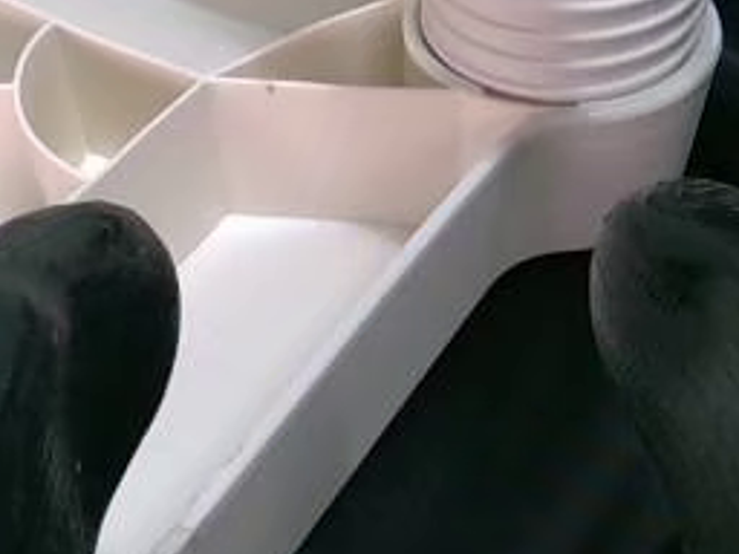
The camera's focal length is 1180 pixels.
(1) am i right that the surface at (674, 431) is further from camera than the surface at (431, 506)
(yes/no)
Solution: No.
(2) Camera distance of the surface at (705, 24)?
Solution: Approximately 6.9 inches.
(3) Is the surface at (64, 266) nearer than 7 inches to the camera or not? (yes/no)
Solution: Yes.
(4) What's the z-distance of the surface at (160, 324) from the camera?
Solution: Approximately 3.8 inches.
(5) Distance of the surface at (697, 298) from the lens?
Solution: Approximately 3.4 inches.
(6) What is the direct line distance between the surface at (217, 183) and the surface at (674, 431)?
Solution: Approximately 4.1 inches.
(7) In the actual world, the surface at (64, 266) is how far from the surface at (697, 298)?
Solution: Approximately 1.8 inches.
